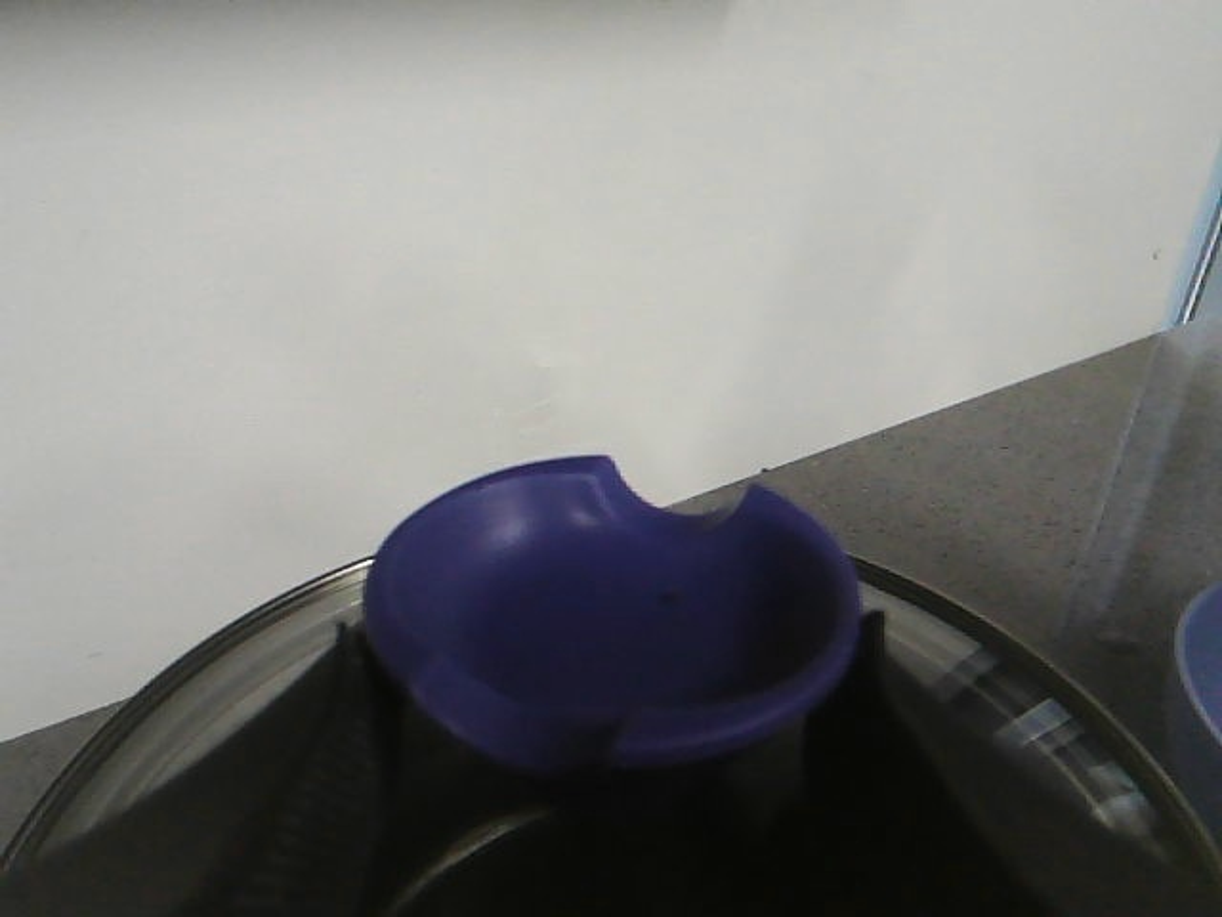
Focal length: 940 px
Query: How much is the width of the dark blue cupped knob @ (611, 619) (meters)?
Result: 0.05 meters
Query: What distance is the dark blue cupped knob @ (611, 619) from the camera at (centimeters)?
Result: 12 centimeters
